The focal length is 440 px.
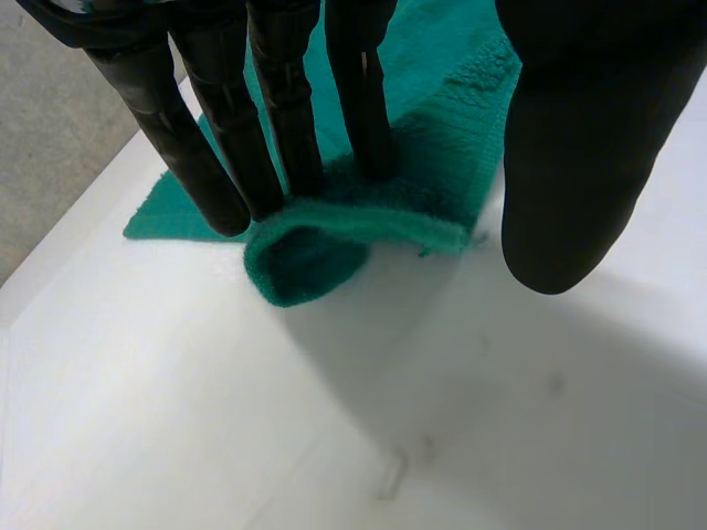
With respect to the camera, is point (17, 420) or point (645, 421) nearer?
point (645, 421)

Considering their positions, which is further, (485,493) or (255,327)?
(255,327)

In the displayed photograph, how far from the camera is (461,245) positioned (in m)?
0.151

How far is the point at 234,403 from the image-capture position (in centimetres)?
17.8

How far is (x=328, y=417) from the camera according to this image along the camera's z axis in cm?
14.8

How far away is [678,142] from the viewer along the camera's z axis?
0.132 metres

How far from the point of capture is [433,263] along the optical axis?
0.157 metres

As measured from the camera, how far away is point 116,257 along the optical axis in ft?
1.134

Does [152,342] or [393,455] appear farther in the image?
[152,342]

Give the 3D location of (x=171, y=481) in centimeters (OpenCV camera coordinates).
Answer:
(-7.3, 8.6, 17.3)

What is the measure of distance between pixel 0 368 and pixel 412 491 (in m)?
0.406

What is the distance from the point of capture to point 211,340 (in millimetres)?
211

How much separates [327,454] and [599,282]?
0.322ft

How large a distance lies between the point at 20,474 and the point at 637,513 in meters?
0.304

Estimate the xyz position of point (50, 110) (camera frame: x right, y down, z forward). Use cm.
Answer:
(-35.7, -18.5, 50.4)

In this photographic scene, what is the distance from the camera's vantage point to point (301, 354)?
6.74 inches
